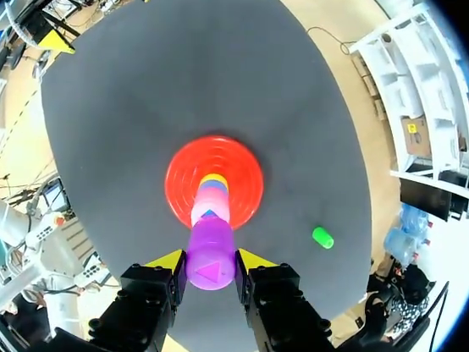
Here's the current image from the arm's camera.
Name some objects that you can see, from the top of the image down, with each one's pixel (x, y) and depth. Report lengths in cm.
- red plate: [226, 156]; 28.7 cm
- pink cup: [212, 199]; 19.2 cm
- green cylinder: [322, 237]; 30.7 cm

